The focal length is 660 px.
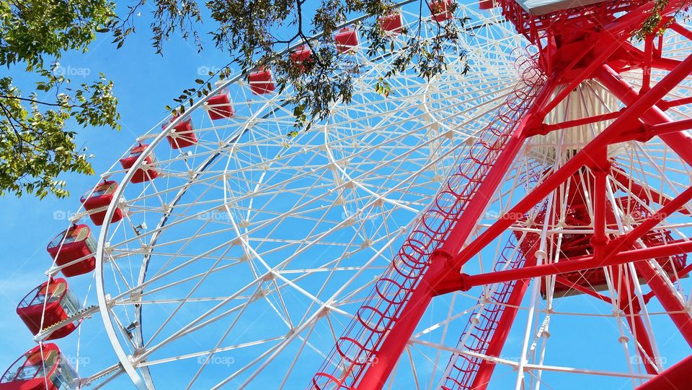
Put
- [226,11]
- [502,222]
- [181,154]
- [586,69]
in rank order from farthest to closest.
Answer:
[181,154], [586,69], [502,222], [226,11]

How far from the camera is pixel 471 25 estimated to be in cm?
2334

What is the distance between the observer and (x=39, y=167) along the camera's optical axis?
28.1ft

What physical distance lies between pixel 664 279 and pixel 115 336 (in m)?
12.4

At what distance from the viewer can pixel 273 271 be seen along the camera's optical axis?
15.9m

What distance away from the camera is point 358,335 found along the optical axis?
1050 cm

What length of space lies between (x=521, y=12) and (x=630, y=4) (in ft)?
7.01

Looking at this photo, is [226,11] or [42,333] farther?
[42,333]

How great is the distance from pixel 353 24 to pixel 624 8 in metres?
11.5

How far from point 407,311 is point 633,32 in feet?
19.9

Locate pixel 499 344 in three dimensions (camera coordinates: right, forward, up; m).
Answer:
(3.72, 16.00, -3.62)

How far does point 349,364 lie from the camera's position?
1038 centimetres

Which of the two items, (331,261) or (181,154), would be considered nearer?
(331,261)

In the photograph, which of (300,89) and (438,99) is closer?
(300,89)

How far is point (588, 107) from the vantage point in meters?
16.9

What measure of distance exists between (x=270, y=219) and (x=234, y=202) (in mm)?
1223

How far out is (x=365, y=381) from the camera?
358 inches

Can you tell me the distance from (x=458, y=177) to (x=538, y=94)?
2.63 m

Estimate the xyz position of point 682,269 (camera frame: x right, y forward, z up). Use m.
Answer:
(9.73, 19.11, -2.15)

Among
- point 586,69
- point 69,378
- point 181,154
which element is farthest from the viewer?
point 181,154

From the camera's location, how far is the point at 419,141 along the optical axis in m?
19.8

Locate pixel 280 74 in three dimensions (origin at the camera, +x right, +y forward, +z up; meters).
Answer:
(-0.92, 9.21, 1.68)

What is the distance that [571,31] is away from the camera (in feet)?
46.2
